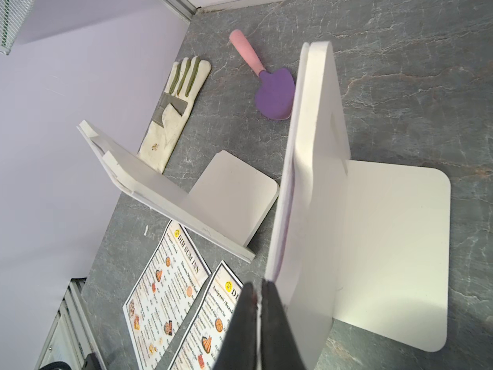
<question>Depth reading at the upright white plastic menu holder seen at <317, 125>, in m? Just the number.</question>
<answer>0.122</answer>
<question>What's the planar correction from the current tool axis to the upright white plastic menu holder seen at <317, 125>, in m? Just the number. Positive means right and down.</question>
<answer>(0.028, -0.043)</answer>
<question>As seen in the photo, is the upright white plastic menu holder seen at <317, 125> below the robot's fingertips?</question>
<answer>no</answer>
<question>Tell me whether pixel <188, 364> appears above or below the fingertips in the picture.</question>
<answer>below</answer>
